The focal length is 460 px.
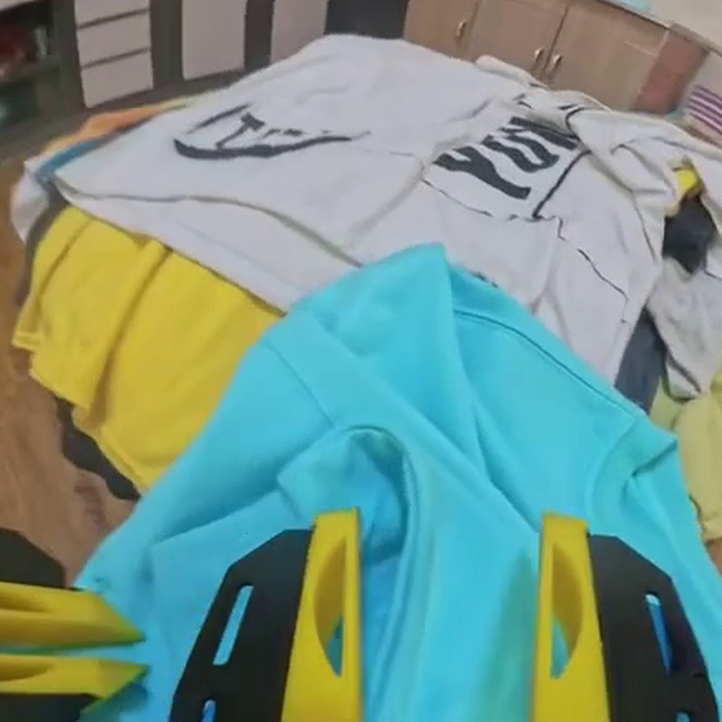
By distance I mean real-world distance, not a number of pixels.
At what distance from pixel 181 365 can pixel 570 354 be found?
8.86 inches

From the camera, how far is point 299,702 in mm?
59

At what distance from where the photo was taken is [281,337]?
21.6 cm

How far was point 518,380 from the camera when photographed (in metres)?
0.243

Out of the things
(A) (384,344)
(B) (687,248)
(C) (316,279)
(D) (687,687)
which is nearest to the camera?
(D) (687,687)

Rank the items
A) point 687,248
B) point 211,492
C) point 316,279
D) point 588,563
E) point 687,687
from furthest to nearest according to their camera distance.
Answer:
point 687,248
point 316,279
point 211,492
point 588,563
point 687,687

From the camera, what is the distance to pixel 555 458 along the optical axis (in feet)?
0.756

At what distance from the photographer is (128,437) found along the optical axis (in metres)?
0.263

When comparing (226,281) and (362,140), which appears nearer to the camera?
(226,281)

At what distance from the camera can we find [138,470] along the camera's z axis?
0.250m

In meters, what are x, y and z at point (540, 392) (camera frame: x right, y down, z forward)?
(0.097, 0.014, 0.243)

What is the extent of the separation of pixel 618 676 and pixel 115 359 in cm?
30.5

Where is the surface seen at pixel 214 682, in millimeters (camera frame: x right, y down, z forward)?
(-27, 52, 64)

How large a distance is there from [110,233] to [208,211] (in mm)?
98

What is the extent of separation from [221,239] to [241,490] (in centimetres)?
19.0

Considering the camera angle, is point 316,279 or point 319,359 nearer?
point 319,359

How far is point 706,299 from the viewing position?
353mm

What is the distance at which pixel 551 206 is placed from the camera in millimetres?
353

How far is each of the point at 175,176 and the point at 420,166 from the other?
7.65 inches

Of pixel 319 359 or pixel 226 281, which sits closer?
pixel 319 359

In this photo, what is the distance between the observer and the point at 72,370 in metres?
0.276

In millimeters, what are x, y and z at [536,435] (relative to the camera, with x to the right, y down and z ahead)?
(92, 36, 232)

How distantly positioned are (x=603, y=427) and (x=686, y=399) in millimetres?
148
